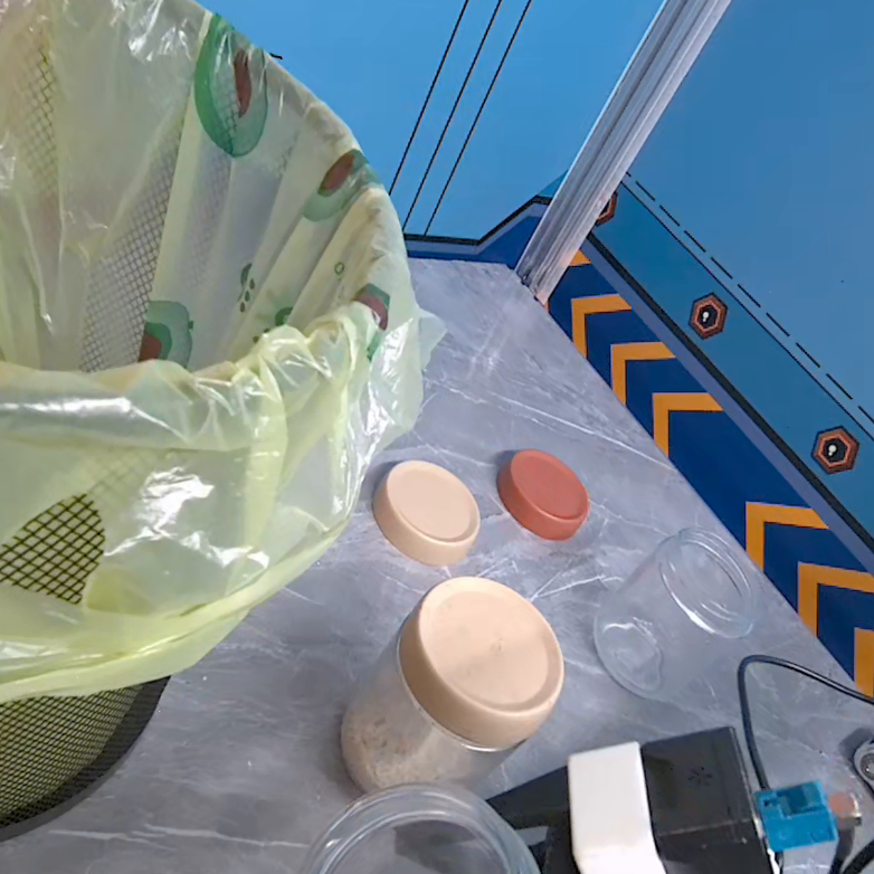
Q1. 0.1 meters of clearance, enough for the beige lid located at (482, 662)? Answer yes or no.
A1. Yes

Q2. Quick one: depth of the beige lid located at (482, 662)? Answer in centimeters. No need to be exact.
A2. Roughly 36 centimeters.

